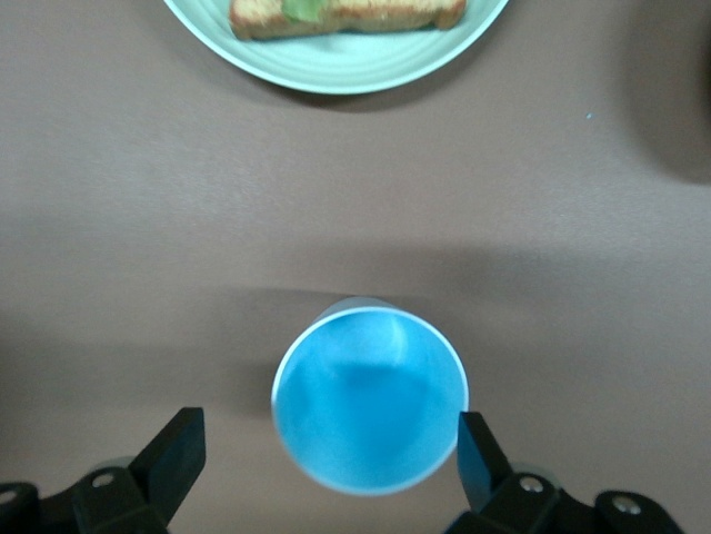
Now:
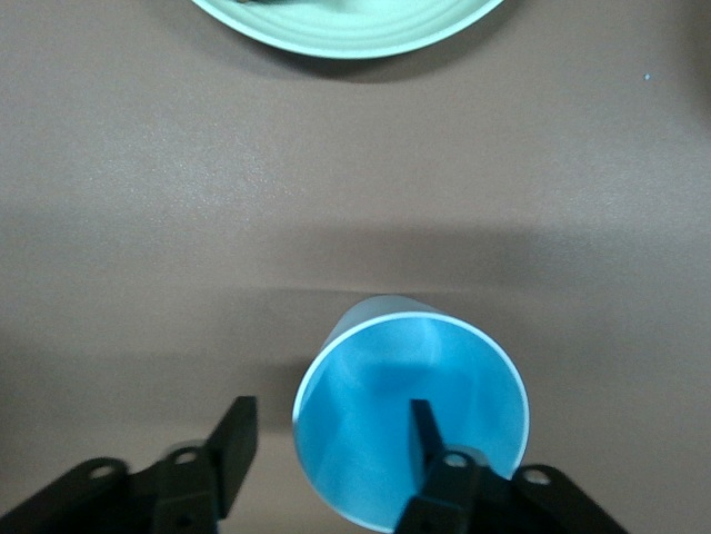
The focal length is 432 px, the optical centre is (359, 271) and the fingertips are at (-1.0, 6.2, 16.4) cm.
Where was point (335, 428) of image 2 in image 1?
[309, 406]
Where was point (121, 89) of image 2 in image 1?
[134, 109]
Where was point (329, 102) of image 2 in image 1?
[316, 128]
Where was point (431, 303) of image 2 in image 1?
[400, 305]
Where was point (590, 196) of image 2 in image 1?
[540, 216]
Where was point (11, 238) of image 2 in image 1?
[29, 236]
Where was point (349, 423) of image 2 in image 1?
[323, 405]
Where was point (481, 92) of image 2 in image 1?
[448, 124]
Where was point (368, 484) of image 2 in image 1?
[335, 452]
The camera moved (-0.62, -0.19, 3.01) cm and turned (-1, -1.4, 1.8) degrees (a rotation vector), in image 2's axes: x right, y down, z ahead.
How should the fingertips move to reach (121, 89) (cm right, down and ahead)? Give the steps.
Same point in image 1: (134, 109)
Lens distortion: small
With the camera's turn undone = (134, 109) rotated by (1, 1.4, -1.8) degrees = (141, 109)
Parallax in x = 141 - 121 = 20 px
Pixels from centre = 141 - 359 = -218 px
Depth = (focal length * move right - pixels from centre * move ahead) / parallax = (432 * (-0.62) - (-218) * 3.01) / 20 = (-267.84 - (-656.18)) / 20 = 388.34 / 20 = 19.4 cm
Right of the camera ~ -10.8 cm
Down from the camera ~ -8.3 cm
From the fingertips = (right, down, depth) - fingertips = (-10.8, -8.3, 19.4) - (-1.0, 6.2, 16.4) = (-9.8, -14.5, 3.0) cm
Would closing now pinch that exact spot? no
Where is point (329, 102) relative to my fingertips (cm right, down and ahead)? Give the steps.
Same point in image 1: (316, 128)
Lens distortion: small
With the camera's turn undone = (316, 128) rotated by (1, 1.4, -1.8) degrees = (322, 121)
Parallax in y = 121 - 102 = 19 px
Pixels from centre = 121 - 271 = -150 px
Depth = (focal length * move down - pixels from centre * move ahead) / parallax = (432 * (-0.19) - (-150) * 3.01) / 19 = (-82.08 - (-451.5)) / 19 = 369.42 / 19 = 19.4 cm
Right of the camera = (x - centre x) * depth / focal length = (329 - 359) * 19.4 / 432 = -1.3 cm
Down from the camera = (y - centre y) * depth / focal length = (102 - 271) * 19.4 / 432 = -7.6 cm
From the fingertips = (right, down, depth) - fingertips = (-1.3, -7.6, 19.4) - (-1.0, 6.2, 16.4) = (-0.3, -13.8, 3.0) cm
Would closing now pinch that exact spot? no
